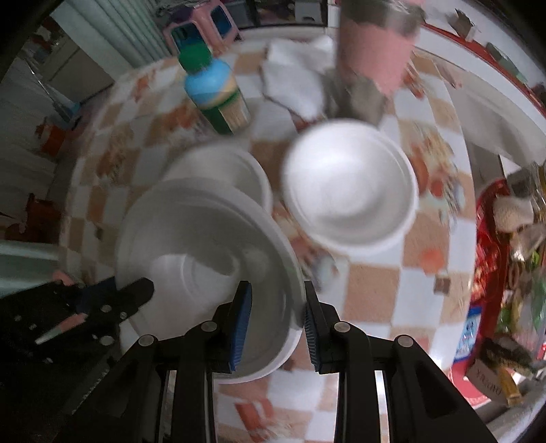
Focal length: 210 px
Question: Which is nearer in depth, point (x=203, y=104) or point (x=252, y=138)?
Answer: point (x=203, y=104)

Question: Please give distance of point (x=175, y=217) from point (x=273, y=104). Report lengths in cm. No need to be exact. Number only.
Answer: 20

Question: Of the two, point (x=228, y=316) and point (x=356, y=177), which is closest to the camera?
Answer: point (x=228, y=316)

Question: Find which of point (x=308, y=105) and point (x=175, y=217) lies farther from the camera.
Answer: point (x=308, y=105)

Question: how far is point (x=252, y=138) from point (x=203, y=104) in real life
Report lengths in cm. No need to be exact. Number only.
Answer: 8

